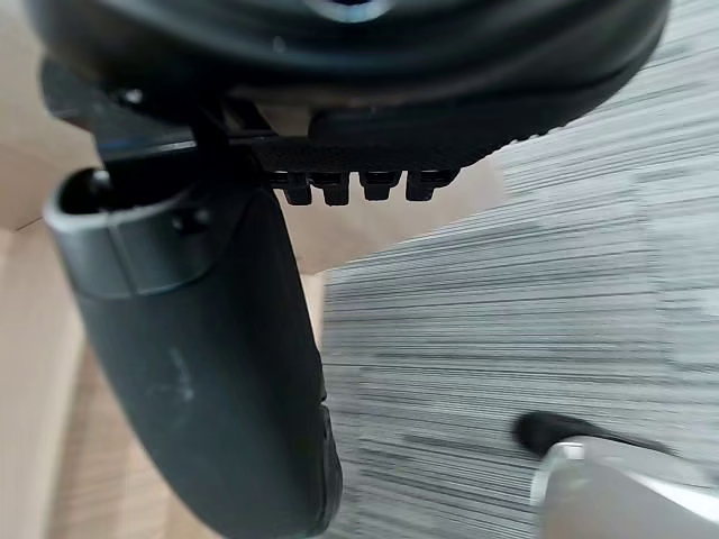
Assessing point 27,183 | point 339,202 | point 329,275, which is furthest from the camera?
point 329,275

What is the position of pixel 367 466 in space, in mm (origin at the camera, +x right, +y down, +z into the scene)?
(4, 373, 652)

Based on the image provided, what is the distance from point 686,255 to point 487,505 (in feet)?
1.59

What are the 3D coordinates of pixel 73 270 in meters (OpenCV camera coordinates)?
(-0.042, 0.000, 0.049)

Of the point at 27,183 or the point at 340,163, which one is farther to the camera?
the point at 27,183

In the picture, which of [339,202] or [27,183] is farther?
[27,183]

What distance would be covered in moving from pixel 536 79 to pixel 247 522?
0.331 feet

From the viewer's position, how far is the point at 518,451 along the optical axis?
1.758 ft

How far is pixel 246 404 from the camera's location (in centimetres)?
6.2

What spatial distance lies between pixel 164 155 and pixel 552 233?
0.66 meters

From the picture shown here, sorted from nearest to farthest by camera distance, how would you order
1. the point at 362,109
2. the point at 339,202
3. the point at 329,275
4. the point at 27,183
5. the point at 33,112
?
the point at 362,109
the point at 339,202
the point at 33,112
the point at 27,183
the point at 329,275

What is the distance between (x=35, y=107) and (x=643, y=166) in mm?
803

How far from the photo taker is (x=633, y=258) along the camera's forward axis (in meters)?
0.53

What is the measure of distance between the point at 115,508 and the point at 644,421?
69.3 centimetres

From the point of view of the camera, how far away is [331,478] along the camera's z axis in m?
0.09

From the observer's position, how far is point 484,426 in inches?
22.47

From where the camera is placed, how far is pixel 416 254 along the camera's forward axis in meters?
0.72

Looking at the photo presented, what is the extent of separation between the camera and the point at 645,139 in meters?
0.56

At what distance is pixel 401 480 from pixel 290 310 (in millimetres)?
664

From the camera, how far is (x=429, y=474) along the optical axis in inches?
23.36

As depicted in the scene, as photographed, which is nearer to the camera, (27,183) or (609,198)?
(27,183)

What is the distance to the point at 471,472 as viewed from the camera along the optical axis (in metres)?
0.56

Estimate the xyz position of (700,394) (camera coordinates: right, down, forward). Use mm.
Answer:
(450, 165, 449)
